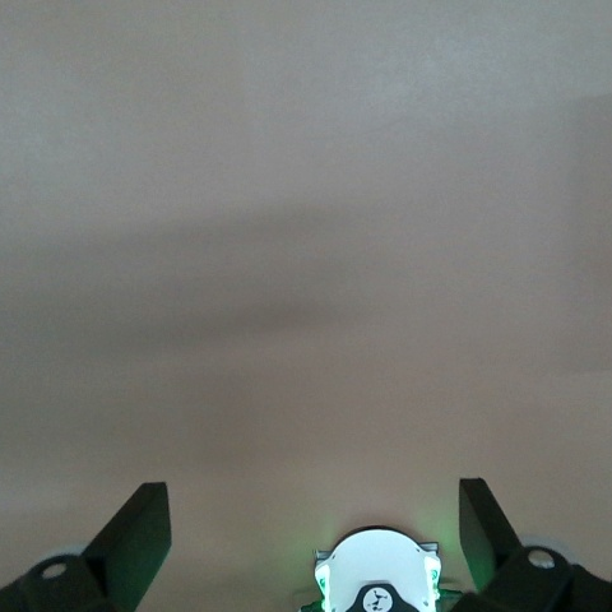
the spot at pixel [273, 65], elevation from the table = 0.0 centimetres.
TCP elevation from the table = 44.4 centimetres.
